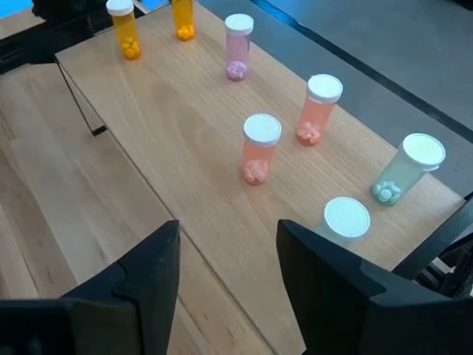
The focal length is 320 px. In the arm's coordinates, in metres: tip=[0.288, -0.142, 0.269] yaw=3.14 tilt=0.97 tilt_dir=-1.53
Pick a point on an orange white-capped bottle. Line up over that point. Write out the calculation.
Orange white-capped bottle: pixel (261, 127)
Spot straight below the gripper: (229, 345)
Error right in the image ≈ 0.026 m
Error up in the image ≈ 0.110 m
Image right, in the arm's axes = (cos(yaw), sin(yaw)) = (cos(3.14), sin(3.14)) = (-1.000, 0.002)
Image up, in the arm's axes = (-sin(yaw), cos(yaw)) = (-0.002, -1.000)
Move = error right × image right + error up × image up = 0.026 × (-1.000, 0.002) + 0.110 × (-0.002, -1.000) = (-0.026, -0.110) m
New position = tip + move = (0.288, -0.142) + (-0.026, -0.110) = (0.262, -0.252) m
Length of the move = √((-0.026)² + (-0.110)²) = 0.113 m
Lined up already (within 0.02 m)? 0.113 ≥ 0.02, so no
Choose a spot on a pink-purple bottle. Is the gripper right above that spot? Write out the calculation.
Pink-purple bottle: pixel (239, 23)
Spot straight below the gripper: (229, 345)
Error right in the image ≈ 0.019 m
Error up in the image ≈ 0.236 m
Image right, in the arm's axes = (cos(yaw), sin(yaw)) = (cos(3.14), sin(3.14)) = (-1.000, 0.002)
Image up, in the arm's axes = (-sin(yaw), cos(yaw)) = (-0.002, -1.000)
Move = error right × image right + error up × image up = 0.019 × (-1.000, 0.002) + 0.236 × (-0.002, -1.000) = (-0.019, -0.236) m
New position = tip + move = (0.288, -0.142) + (-0.019, -0.236) = (0.269, -0.378) m
Length of the move = √((-0.019)² + (-0.236)²) = 0.237 m
Lined up (within 0.02 m)? 0.237 ≥ 0.02, so no
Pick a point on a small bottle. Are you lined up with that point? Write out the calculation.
Small bottle: pixel (421, 153)
Spot straight below the gripper: (229, 345)
Error right in the image ≈ 0.128 m
Error up in the image ≈ 0.084 m
Image right, in the arm's axes = (cos(yaw), sin(yaw)) = (cos(3.14), sin(3.14)) = (-1.000, 0.002)
Image up, in the arm's axes = (-sin(yaw), cos(yaw)) = (-0.002, -1.000)
Move = error right × image right + error up × image up = 0.128 × (-1.000, 0.002) + 0.084 × (-0.002, -1.000) = (-0.128, -0.084) m
New position = tip + move = (0.288, -0.142) + (-0.128, -0.084) = (0.160, -0.226) m
Length of the move = √((-0.128)² + (-0.084)²) = 0.153 m
Lined up (within 0.02 m)? 0.153 ≥ 0.02, so no
